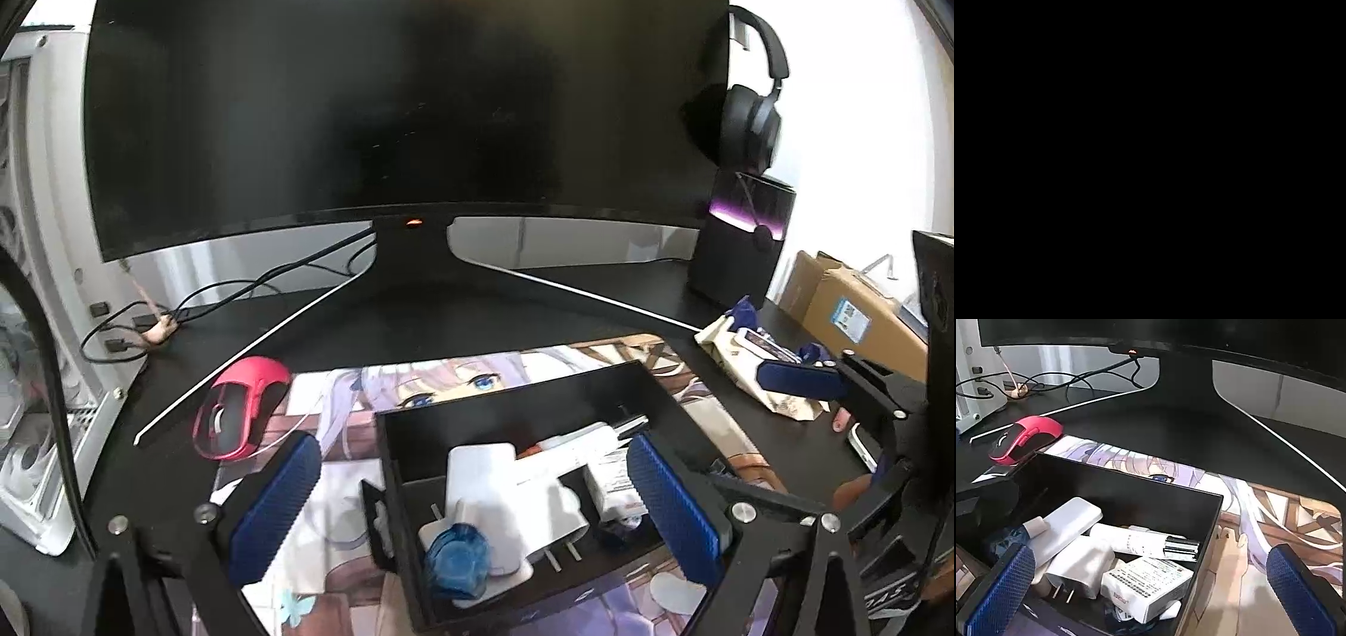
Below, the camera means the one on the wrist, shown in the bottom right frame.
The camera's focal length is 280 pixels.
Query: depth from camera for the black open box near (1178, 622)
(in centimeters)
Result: 12.3cm
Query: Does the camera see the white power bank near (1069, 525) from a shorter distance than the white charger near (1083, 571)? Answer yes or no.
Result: no
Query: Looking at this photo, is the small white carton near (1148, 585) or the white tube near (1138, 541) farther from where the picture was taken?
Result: the white tube
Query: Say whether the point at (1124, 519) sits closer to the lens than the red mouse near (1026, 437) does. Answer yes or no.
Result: yes
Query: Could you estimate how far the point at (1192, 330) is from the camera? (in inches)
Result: 9.6in
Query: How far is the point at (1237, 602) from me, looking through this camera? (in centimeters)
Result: 19.9cm
